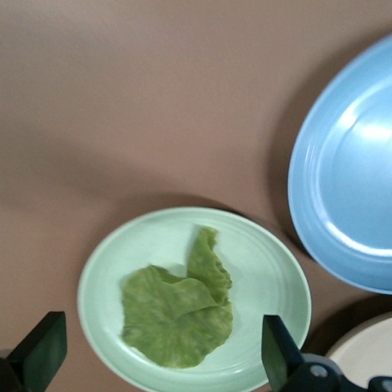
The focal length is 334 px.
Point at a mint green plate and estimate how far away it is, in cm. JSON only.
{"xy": [269, 261], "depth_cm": 27.6}
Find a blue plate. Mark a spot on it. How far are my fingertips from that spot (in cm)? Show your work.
Where the fingertips would meet: at (165, 330), depth ≈ 16.4 cm
Blue plate: at (390, 167), depth ≈ 25.3 cm
Forward = object depth - fingertip depth = 25.3 - 16.4 = 8.9 cm
Right of the fingertips ≈ 16.6 cm
Down from the fingertips ≈ -9.1 cm
Total distance = √(forward² + right² + down²) = √(8.9² + 16.6² + (-9.1)²) = 20.9 cm
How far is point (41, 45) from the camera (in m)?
0.242
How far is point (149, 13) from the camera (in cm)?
23.1
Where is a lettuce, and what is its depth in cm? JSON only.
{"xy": [179, 311], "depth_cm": 28.9}
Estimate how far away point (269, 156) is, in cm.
26.0
